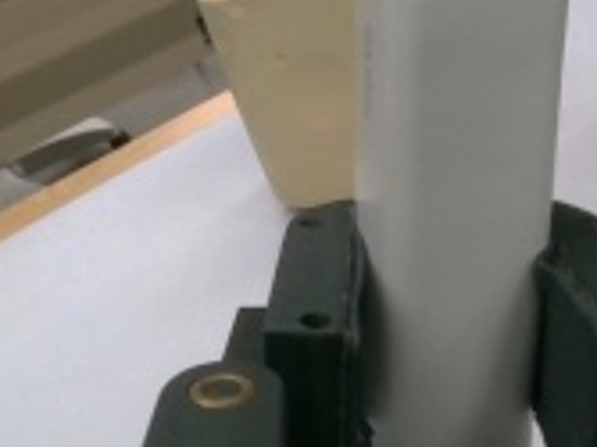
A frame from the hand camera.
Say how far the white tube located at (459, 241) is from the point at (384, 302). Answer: 1.2cm
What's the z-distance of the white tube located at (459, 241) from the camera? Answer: 8.7cm
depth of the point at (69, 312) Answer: 36.4cm
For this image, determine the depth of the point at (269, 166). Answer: 35.4cm
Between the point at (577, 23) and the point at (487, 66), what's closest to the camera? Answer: the point at (487, 66)
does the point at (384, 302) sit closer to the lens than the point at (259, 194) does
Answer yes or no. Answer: yes
